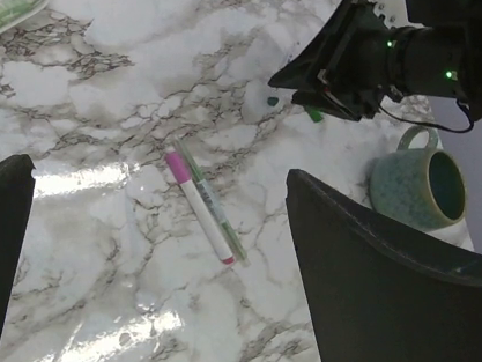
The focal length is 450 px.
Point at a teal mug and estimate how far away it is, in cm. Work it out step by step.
Location: (416, 183)
Endpoints: (393, 152), (441, 226)
Size in pixels = sqrt((441 - 393)^2 + (226 - 152)^2) = 88 px
Actual size: about 10.4 cm
Depth = focal length * actual size / size in pixels = 450 * 10.4 / 88 = 53.2 cm
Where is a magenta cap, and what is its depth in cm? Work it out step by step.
Location: (175, 160)
Endpoints: (170, 151), (185, 182)
Size in pixels = sqrt((185 - 170)^2 + (182 - 151)^2) = 34 px
Actual size: about 3.4 cm
Depth = focal length * actual size / size in pixels = 450 * 3.4 / 34 = 45.0 cm
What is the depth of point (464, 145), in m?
0.762
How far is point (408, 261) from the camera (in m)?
0.074
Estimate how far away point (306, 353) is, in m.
0.477
